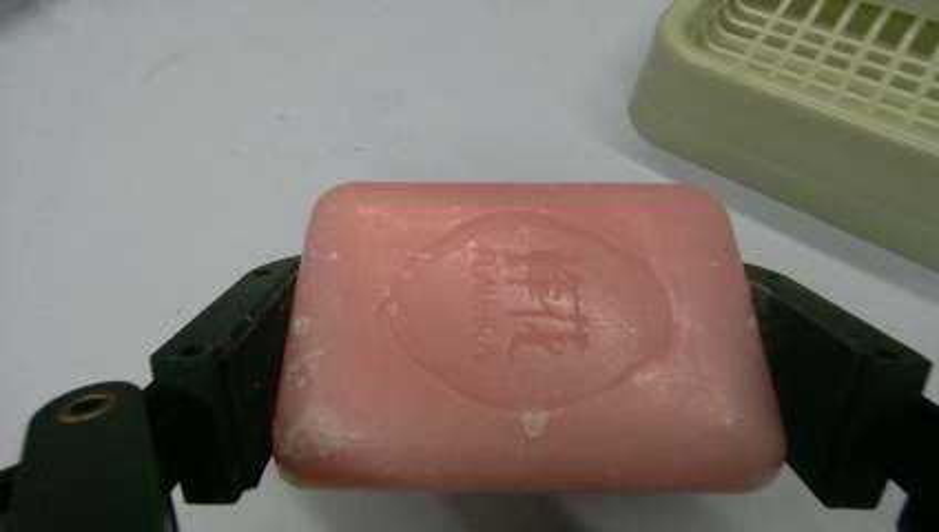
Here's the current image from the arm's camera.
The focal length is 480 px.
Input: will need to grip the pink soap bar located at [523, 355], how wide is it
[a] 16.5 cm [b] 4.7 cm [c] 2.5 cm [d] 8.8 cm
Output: [b] 4.7 cm
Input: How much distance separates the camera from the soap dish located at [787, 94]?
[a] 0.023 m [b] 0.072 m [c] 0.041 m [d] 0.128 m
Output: [d] 0.128 m
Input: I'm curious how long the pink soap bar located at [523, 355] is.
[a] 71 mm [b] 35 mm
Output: [a] 71 mm
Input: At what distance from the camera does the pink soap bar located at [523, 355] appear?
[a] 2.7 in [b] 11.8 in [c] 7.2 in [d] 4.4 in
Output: [a] 2.7 in
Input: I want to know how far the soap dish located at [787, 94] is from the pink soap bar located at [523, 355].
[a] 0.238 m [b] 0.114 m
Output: [b] 0.114 m
